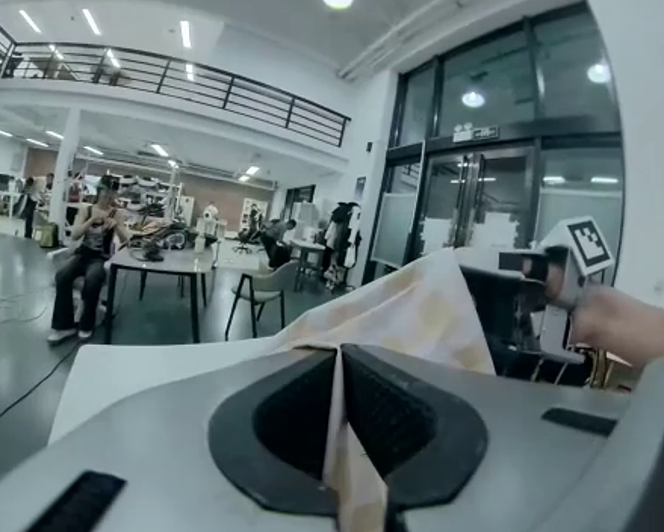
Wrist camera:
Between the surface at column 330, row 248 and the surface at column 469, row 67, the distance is 385cm.
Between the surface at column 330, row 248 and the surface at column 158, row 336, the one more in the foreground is the surface at column 158, row 336.
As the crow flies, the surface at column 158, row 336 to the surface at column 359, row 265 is 324cm.
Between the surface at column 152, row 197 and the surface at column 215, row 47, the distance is 311cm.
